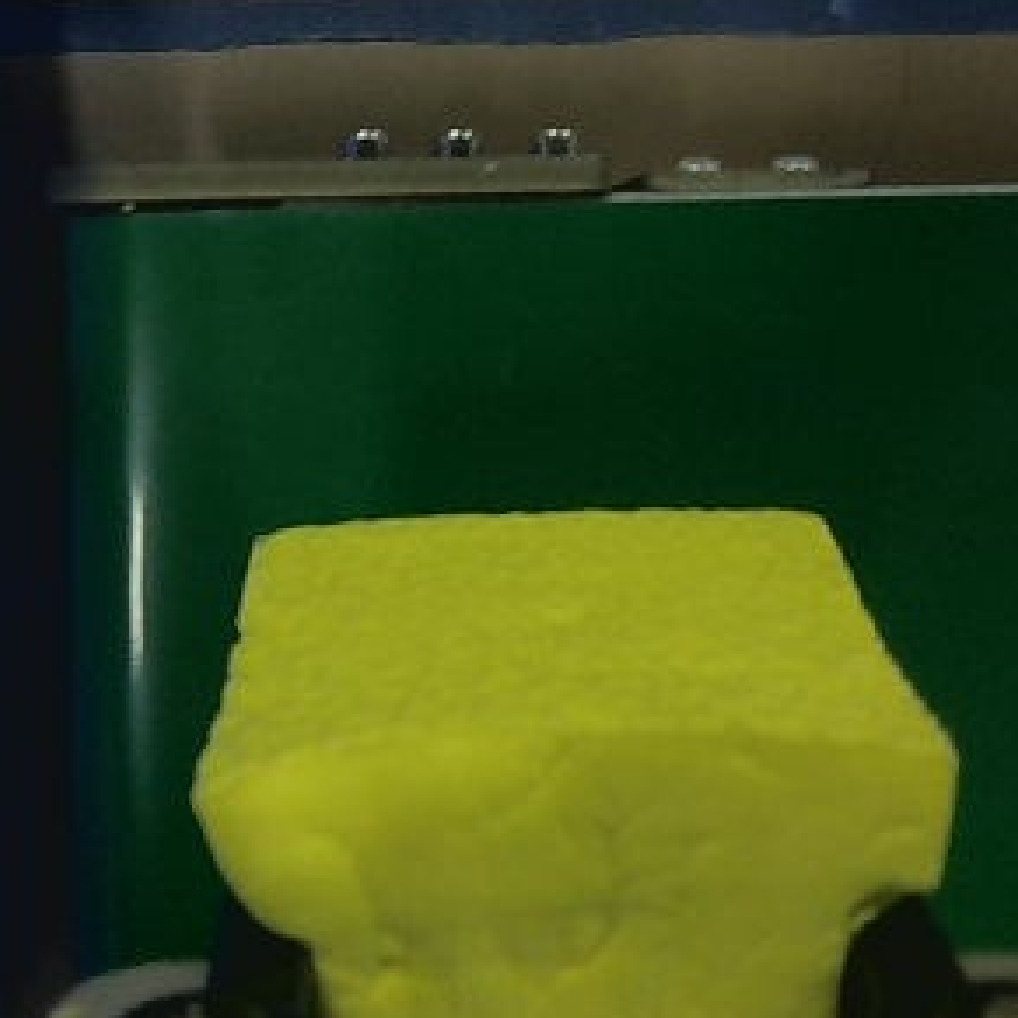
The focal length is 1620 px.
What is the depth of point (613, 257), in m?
0.223
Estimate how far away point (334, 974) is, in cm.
12.3
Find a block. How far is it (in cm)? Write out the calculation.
Pixel: (575, 781)
Edges: (204, 825), (946, 825)
Apparent size = 946 - 204 = 742 px
Real size ≈ 5.6 cm
Distance from the camera = focal length × real size / apparent size = 1620 × 5.6 / 742 = 12.2 cm
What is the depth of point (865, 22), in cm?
27.4
